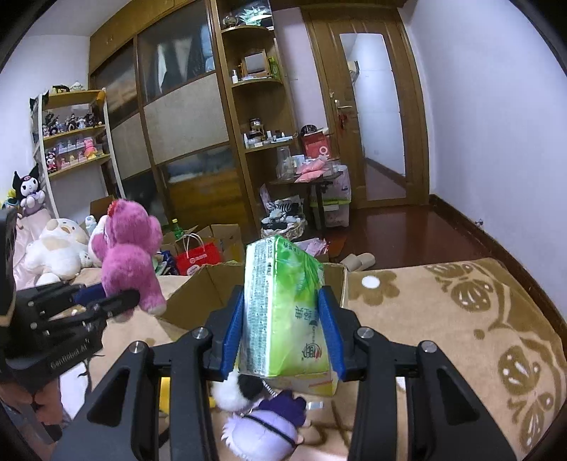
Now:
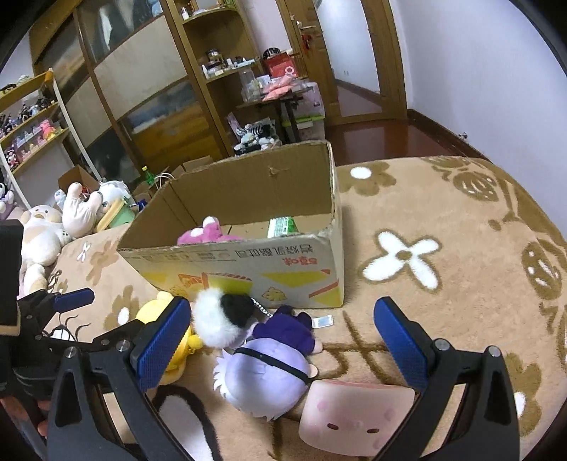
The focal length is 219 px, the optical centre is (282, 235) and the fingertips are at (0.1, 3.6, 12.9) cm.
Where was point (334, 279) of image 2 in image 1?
[330, 378]
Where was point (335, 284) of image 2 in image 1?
[330, 381]
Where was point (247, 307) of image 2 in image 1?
[258, 386]
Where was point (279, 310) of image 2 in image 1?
[283, 392]
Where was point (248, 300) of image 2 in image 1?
[260, 381]
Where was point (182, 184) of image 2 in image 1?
[217, 271]
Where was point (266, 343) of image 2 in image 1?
[268, 414]
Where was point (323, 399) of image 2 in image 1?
[304, 457]
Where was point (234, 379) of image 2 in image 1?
[239, 434]
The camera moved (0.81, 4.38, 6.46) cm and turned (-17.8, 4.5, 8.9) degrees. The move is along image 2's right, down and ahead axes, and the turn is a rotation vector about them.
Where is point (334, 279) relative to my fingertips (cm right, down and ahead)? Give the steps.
Same point in image 1: (330, 378)
Lens distortion: too large to triangulate
Depth: about 16.8 cm
Right of the camera: about 4.1 cm
Down from the camera: about 3.5 cm
Offset = (right, down, depth) - fingertips = (4.1, 3.5, 16.8) - (0.1, 3.6, 12.9) = (4.0, -0.1, 3.9) cm
If I closed now, would that point be between the fingertips? no
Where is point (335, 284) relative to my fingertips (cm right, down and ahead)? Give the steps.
Same point in image 1: (330, 381)
Lens distortion: too large to triangulate
Depth: about 17.3 cm
Right of the camera: about 4.3 cm
Down from the camera: about 4.0 cm
Offset = (right, down, depth) - fingertips = (4.3, 4.0, 17.3) - (0.1, 3.6, 12.9) = (4.2, 0.4, 4.4) cm
If I closed now, would that point be between the fingertips? no
